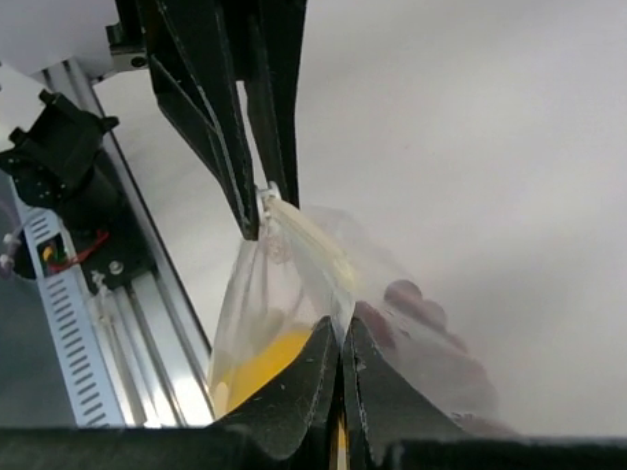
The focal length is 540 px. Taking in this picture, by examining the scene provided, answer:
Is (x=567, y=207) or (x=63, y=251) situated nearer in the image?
(x=567, y=207)

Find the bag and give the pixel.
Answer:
(301, 282)

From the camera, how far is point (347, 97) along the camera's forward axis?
2.098ft

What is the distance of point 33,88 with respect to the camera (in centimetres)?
48.1

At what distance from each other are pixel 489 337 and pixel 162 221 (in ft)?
1.189

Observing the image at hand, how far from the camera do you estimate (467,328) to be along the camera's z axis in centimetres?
45.7

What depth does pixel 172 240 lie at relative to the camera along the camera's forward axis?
0.581 meters

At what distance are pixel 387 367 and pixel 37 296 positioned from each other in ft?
1.845

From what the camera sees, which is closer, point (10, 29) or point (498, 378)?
point (498, 378)

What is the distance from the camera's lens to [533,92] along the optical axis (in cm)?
58.5

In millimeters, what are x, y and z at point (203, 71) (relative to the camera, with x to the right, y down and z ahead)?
(-36, -54, 181)

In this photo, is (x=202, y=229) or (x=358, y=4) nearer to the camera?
(x=202, y=229)

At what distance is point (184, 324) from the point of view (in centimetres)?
52.2

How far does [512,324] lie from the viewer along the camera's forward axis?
449mm

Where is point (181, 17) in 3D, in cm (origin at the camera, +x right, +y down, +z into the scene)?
(-4.1, -6.8, 17.3)

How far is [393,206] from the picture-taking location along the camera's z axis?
0.543m

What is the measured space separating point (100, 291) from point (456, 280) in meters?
0.349

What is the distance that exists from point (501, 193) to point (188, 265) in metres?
0.324
